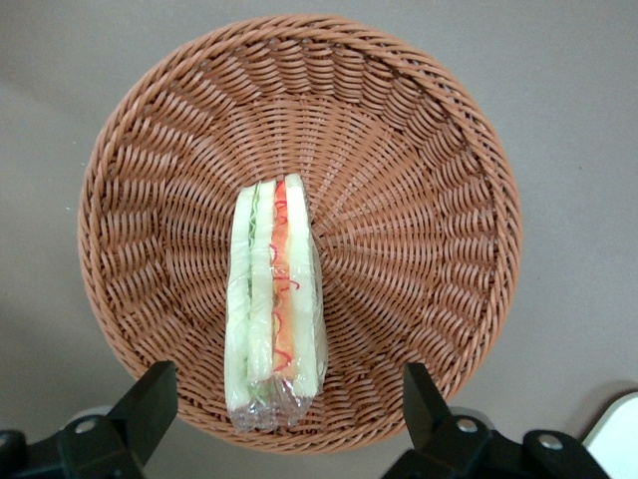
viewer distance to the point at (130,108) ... 0.246 m.
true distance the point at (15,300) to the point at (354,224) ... 0.292 m.
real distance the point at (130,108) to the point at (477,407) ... 0.348 m.
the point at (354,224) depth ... 0.288 m.
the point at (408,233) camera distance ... 0.287 m.
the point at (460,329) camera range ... 0.267 m.
